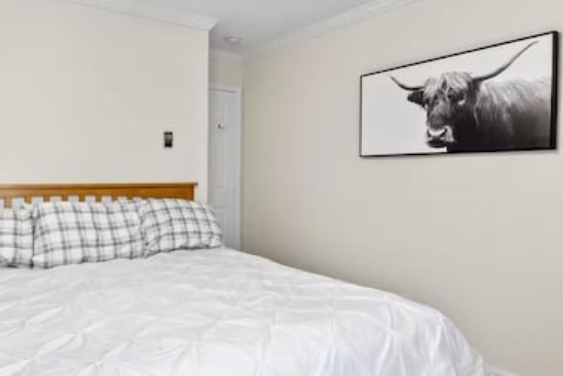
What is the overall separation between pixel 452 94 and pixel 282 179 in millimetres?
1659

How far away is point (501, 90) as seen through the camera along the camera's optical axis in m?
2.79

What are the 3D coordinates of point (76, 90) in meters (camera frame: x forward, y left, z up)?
(2.96, 1.39, 0.66)

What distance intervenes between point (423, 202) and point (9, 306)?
2.53 m

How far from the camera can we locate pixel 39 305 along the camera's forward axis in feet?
5.58

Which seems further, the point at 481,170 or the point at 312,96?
the point at 312,96

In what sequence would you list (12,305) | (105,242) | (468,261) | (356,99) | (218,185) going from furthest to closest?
(218,185), (356,99), (468,261), (105,242), (12,305)

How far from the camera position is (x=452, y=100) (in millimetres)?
3018

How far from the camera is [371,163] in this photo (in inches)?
139

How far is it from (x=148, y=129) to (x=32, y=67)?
2.95ft

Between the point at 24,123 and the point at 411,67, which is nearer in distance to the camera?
the point at 24,123

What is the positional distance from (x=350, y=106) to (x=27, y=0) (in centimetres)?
239

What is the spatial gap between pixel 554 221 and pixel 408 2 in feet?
5.31

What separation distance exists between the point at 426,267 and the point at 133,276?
193 centimetres

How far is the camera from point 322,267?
3.86 meters

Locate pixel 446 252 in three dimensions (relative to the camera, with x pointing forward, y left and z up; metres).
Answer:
(3.12, -1.00, -0.40)

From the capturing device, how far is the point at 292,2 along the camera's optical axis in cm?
329

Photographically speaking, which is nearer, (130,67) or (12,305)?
(12,305)

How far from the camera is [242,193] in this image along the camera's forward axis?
4.64 metres

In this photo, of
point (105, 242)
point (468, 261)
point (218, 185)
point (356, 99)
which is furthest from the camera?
point (218, 185)

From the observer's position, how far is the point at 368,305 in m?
1.84

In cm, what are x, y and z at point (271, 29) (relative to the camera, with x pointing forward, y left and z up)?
(385, 9, 131)

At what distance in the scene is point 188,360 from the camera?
4.24 feet
